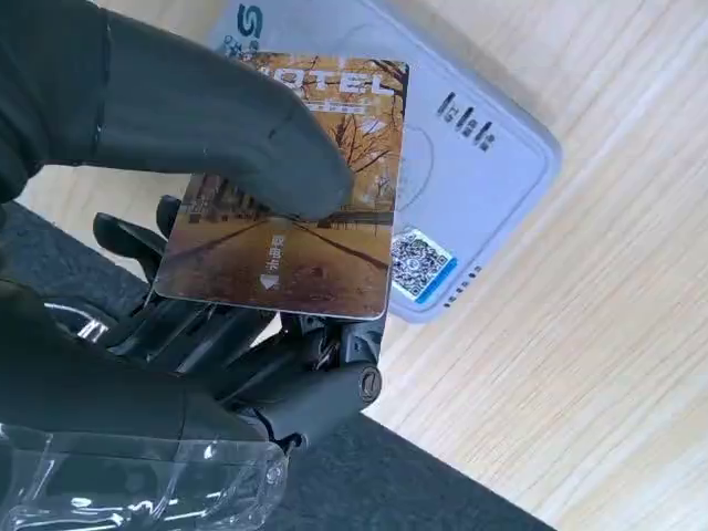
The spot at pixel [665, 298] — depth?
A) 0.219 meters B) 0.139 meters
A
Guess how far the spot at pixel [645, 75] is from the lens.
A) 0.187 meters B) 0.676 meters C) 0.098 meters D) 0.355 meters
A
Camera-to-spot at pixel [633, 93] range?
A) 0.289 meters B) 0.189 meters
B
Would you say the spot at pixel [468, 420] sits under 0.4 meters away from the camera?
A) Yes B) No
A
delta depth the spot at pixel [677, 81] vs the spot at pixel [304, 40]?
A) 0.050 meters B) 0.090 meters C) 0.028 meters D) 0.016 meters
C
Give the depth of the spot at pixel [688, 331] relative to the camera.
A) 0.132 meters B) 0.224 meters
B
